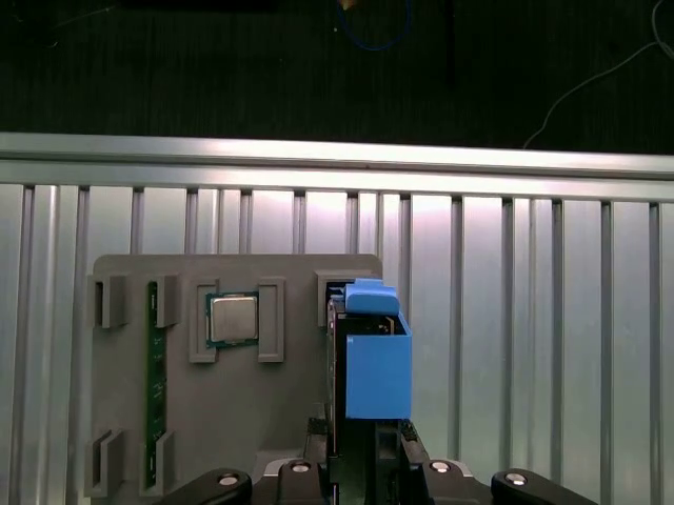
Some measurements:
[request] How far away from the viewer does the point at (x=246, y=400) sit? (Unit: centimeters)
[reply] About 29.5 centimeters
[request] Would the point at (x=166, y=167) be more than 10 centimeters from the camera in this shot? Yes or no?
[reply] Yes
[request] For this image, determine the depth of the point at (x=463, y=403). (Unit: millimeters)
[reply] About 310 millimeters
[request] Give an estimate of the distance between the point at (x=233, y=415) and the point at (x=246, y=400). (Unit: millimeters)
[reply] About 14 millimeters
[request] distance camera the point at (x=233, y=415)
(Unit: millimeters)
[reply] About 294 millimeters
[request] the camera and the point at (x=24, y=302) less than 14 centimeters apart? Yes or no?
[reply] No
